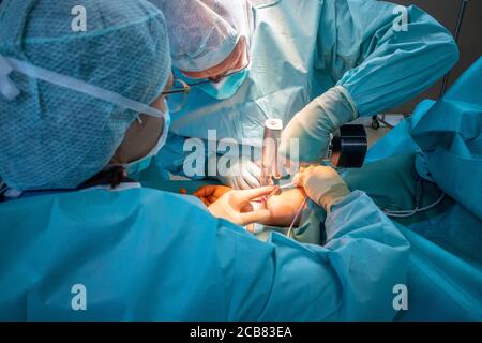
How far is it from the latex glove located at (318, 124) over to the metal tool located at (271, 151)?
~12.5cm
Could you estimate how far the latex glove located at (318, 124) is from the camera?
~95.0cm
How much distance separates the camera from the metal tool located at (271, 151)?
~88.5cm
